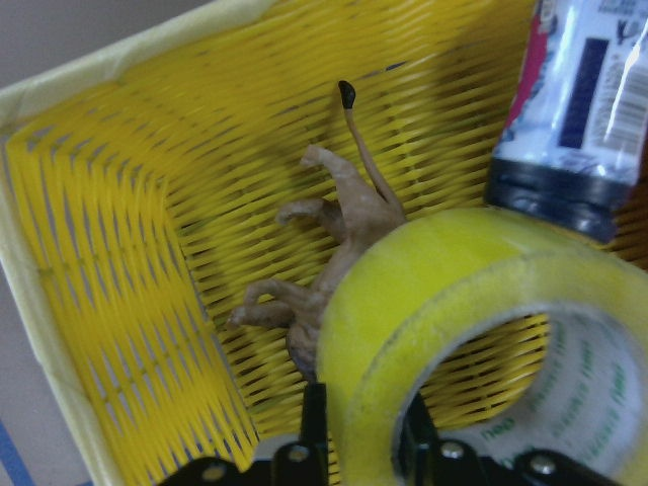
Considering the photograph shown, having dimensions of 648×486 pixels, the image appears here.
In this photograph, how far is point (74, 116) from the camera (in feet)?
0.508

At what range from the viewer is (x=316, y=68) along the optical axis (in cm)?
17.6

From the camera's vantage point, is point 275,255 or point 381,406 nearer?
point 381,406

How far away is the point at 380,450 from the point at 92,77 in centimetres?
14.0

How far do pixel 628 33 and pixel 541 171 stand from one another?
4.8cm

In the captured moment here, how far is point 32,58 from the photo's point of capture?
0.640ft

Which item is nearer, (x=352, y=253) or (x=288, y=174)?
(x=352, y=253)

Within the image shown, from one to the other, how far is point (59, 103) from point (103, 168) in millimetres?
34

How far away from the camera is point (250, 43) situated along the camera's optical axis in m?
0.151

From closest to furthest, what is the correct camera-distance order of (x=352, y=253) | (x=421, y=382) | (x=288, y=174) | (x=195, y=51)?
(x=421, y=382), (x=195, y=51), (x=352, y=253), (x=288, y=174)

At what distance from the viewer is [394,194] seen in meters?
0.186

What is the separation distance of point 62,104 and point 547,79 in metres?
0.158

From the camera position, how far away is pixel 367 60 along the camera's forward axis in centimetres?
18.2

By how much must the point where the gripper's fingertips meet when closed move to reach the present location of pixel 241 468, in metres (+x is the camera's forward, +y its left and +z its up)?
(0.046, 0.050, -0.041)

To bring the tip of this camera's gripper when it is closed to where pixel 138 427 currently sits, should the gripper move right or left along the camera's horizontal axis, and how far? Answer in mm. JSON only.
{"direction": "left", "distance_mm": 80}

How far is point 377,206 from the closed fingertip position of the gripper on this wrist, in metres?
0.075

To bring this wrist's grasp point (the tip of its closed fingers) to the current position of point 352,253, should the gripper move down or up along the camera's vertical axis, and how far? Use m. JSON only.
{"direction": "up", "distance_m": 0.055}

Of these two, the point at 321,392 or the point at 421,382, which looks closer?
the point at 421,382

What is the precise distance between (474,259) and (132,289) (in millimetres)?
127

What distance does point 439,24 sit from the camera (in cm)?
17.4

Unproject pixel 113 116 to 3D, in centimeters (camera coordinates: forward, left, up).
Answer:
(16.2, 7.5, 4.3)

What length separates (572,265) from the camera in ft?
0.403

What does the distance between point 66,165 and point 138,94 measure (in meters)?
0.039

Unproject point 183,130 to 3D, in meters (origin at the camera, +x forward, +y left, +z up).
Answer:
(0.181, 0.057, 0.042)

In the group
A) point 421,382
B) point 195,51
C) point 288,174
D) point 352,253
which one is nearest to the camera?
point 421,382

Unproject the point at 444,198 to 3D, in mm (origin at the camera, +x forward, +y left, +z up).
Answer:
(201, -49, 18)

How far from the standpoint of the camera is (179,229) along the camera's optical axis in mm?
203
